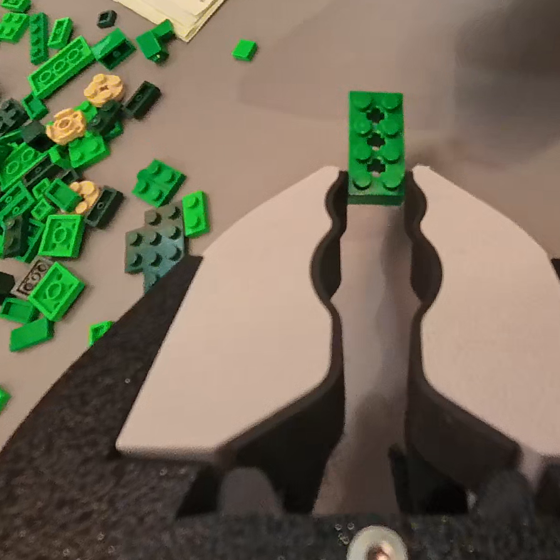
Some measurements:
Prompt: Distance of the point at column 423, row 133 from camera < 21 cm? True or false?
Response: True

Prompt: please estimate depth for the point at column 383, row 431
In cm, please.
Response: 14.2 cm

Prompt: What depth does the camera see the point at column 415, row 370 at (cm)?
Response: 7.4 cm

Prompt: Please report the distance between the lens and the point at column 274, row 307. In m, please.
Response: 0.087 m

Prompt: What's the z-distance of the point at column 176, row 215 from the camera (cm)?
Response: 19.1 cm

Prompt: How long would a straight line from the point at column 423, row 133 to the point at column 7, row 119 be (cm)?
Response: 19.4 cm

